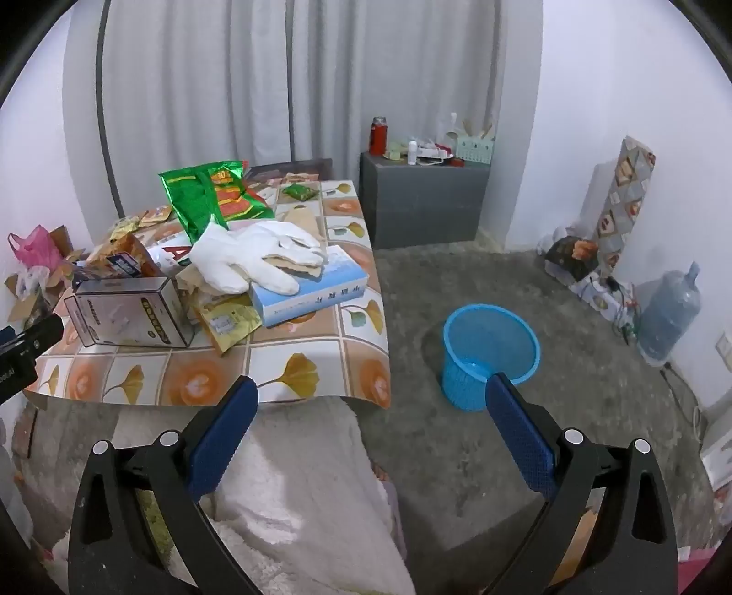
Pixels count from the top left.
Is the surface at 460,171 at less than 70 inches from the camera? yes
Is the surface at 559,171 at less than 80 inches from the camera? yes
Is the surface at 490,314 at less than 40 inches from the camera? yes
Is the surface at 260,342 at less than 4.9 inches from the camera? no
Is the surface at 347,78 at less than 62 inches from the camera? yes
Is the surface at 563,289 at less than 100 inches from the camera? yes
